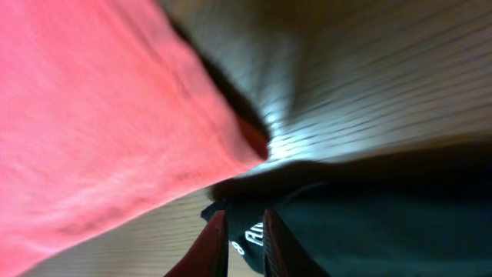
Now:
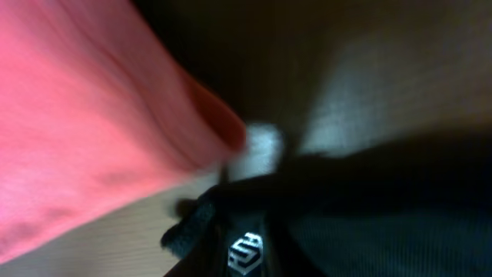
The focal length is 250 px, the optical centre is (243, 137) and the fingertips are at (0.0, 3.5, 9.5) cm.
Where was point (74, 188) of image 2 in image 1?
[155, 182]
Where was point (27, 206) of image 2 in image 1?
[121, 195]
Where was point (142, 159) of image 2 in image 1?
[206, 164]
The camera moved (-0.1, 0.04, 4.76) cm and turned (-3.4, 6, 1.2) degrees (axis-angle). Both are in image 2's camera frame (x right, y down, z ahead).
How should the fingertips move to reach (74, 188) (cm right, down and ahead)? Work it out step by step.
Same point in image 1: (155, 182)
Lens distortion: small
With the camera's turn undone = (155, 182) rotated by (3.4, -6, -1.2) degrees = (126, 171)
Disparity in x = 126 - 74 = 52 px
Pixels from centre = 126 - 243 = -117 px
Depth = (focal length * move right - pixels from centre * move ahead) / disparity = (250 * (-0.1) - (-117) * 4.76) / 52 = (-25 - (-556.92)) / 52 = 531.92 / 52 = 10.2 cm
Right of the camera = (x - centre x) * depth / focal length = (74 - 243) * 10.2 / 250 = -6.9 cm
Down from the camera = (y - centre y) * depth / focal length = (188 - 137) * 10.2 / 250 = 2.1 cm
Offset = (right, down, depth) - fingertips = (-6.9, 2.1, 10.2) - (0.0, 3.5, 9.5) = (-6.9, -1.4, 0.7) cm
Between the fingers? no
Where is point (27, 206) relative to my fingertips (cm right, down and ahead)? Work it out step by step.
Same point in image 1: (121, 195)
Lens distortion: small
With the camera's turn undone = (121, 195) rotated by (3.4, -6, -1.2) degrees = (90, 185)
Disparity in x = 90 - 27 = 63 px
Pixels from centre = 90 - 243 = -153 px
Depth = (focal length * move right - pixels from centre * move ahead) / disparity = (250 * (-0.1) - (-153) * 4.76) / 63 = (-25 - (-728.28)) / 63 = 703.28 / 63 = 11.2 cm
Right of the camera = (x - centre x) * depth / focal length = (27 - 243) * 11.2 / 250 = -9.7 cm
Down from the camera = (y - centre y) * depth / focal length = (206 - 137) * 11.2 / 250 = 3.1 cm
Offset = (right, down, depth) - fingertips = (-9.7, 3.1, 11.2) - (0.0, 3.5, 9.5) = (-9.7, -0.4, 1.7) cm
Between the fingers? no
